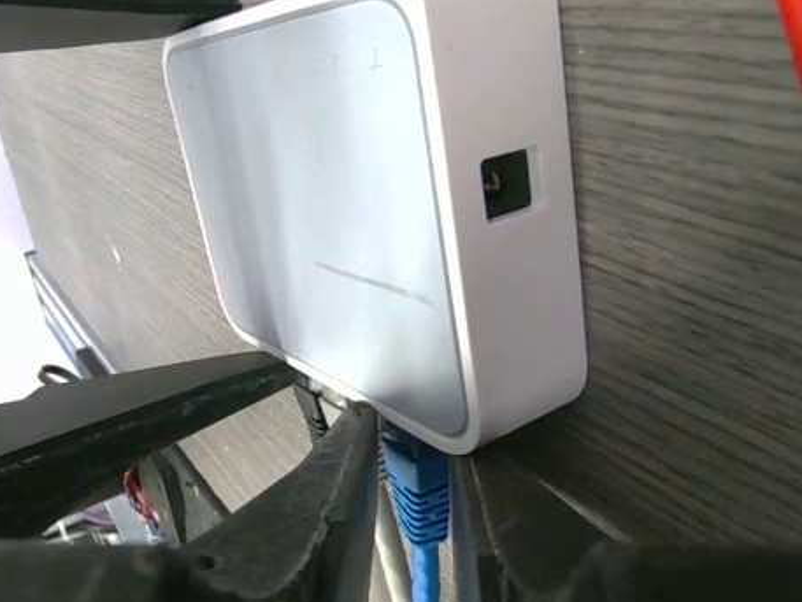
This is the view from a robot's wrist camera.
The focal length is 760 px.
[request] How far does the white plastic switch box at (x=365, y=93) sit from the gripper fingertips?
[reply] 69mm
